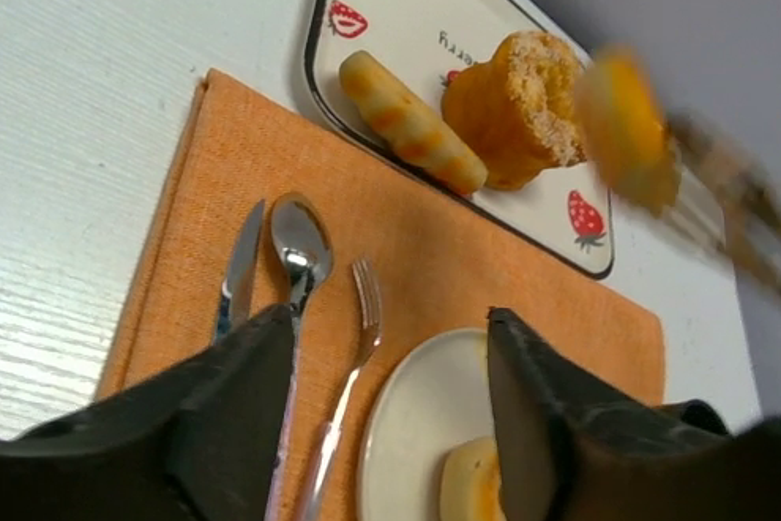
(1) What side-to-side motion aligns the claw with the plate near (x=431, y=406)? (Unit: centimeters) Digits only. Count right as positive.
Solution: 1.7
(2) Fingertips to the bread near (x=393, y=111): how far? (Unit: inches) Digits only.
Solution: 10.6
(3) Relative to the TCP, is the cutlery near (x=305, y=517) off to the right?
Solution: Nope
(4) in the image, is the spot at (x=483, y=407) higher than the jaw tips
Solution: Nope
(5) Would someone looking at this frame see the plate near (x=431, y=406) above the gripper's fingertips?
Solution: Nope
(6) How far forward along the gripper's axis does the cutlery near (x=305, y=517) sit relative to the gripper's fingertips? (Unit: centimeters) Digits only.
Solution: 0.8
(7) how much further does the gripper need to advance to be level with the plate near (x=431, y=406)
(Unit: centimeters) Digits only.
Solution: 8.5
